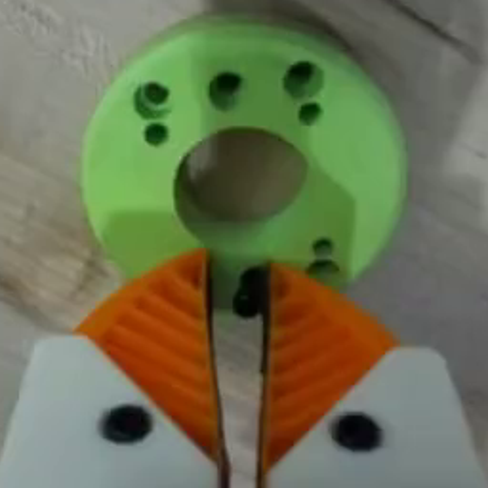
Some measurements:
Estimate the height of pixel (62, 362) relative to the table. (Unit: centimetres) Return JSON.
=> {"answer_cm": 9.4}
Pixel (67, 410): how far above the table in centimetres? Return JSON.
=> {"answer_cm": 10.5}
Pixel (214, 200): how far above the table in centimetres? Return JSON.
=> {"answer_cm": 0.0}
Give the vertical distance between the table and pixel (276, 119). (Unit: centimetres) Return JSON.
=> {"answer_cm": 2.0}
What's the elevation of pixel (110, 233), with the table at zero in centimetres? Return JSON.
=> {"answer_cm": 2.0}
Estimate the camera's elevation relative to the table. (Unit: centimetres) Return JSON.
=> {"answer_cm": 19.1}
